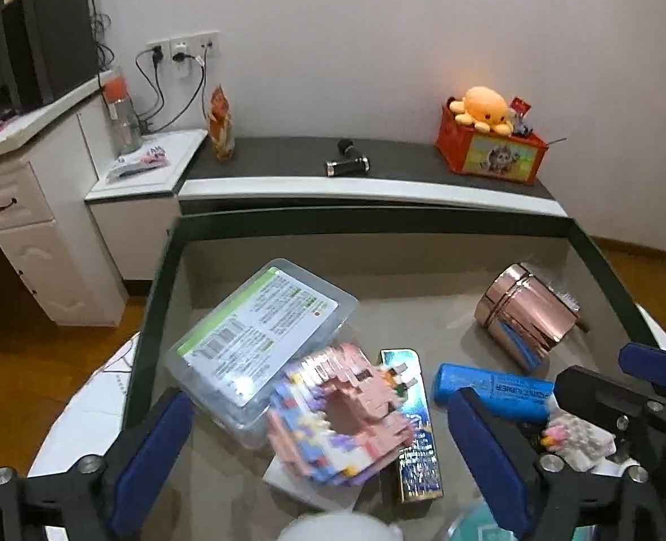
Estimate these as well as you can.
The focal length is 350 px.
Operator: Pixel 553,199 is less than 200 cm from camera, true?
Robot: Yes.
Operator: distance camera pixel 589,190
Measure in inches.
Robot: 50.6
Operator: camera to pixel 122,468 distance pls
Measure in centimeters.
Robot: 6.1
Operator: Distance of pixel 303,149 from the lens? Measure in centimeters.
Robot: 104.7
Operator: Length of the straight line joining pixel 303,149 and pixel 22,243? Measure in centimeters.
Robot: 90.9
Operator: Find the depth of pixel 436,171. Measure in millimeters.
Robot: 1013
